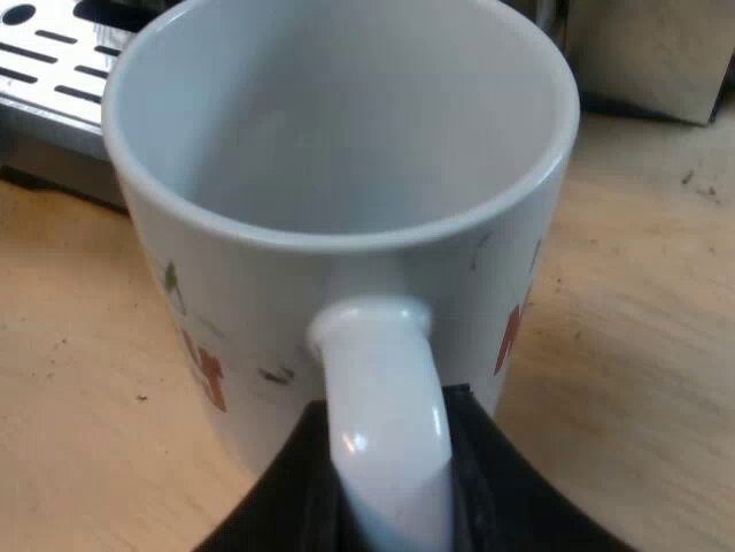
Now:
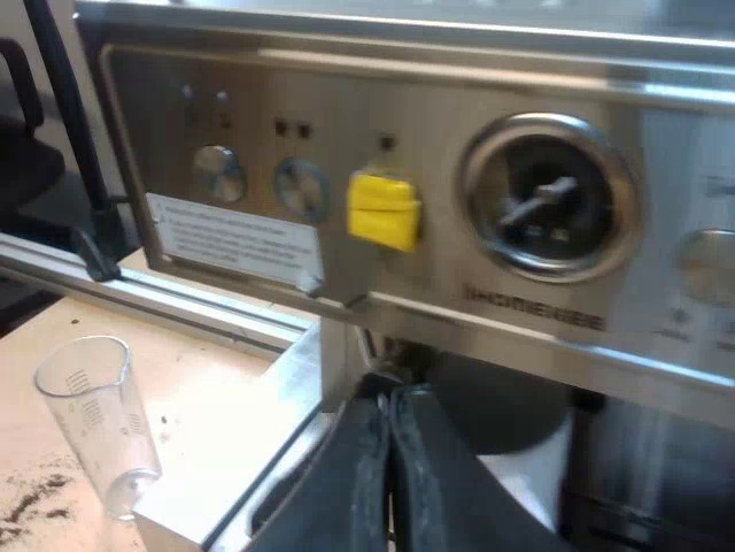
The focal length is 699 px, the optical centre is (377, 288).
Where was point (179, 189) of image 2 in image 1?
out of view
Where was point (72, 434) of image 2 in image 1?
out of view
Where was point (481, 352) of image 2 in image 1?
out of view
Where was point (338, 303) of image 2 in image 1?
out of view
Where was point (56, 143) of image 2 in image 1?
out of view
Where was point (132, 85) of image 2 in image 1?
out of view
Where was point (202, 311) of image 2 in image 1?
out of view
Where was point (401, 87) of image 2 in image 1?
out of view
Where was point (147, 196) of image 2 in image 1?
out of view
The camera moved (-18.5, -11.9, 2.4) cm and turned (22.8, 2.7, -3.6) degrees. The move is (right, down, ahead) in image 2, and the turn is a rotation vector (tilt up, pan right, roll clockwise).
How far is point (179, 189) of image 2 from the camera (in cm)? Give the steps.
Same point in image 1: out of view, so can't triangulate
Estimated depth: about 23.7 cm
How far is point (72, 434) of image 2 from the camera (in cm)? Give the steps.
Same point in image 1: out of view, so can't triangulate
Estimated depth: about 40.5 cm
